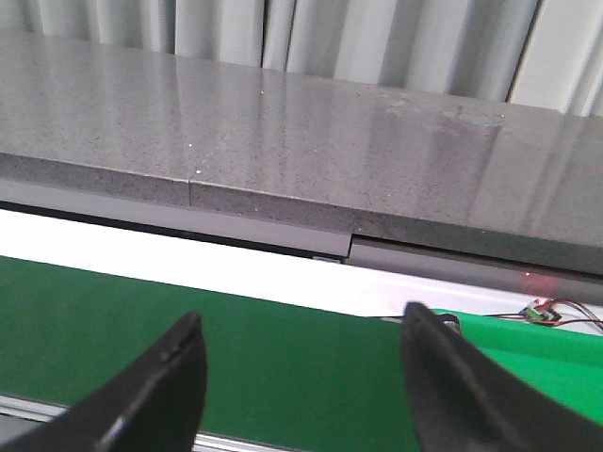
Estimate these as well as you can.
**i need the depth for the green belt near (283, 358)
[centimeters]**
39.6 centimeters.

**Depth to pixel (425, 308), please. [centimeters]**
11.1 centimeters.

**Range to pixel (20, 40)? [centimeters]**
108.5 centimeters.

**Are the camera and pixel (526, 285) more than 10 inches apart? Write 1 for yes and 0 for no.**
1

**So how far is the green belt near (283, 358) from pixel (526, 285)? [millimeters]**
373 millimeters.

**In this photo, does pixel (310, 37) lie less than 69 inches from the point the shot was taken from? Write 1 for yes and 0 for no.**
1

